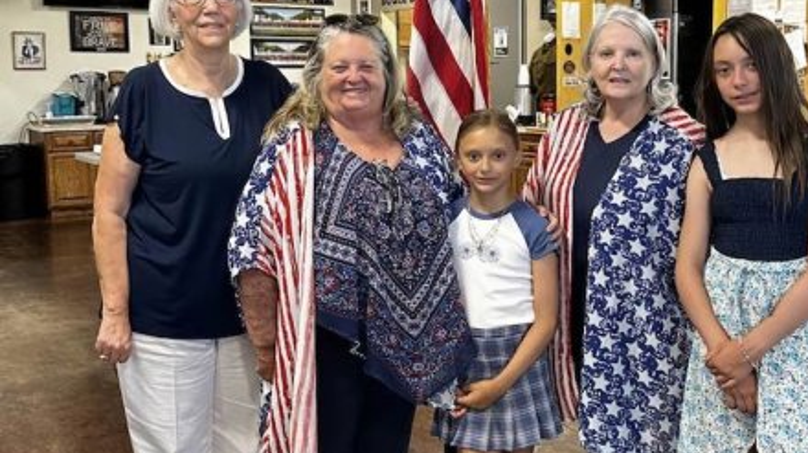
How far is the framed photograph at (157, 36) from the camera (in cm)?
1089.8
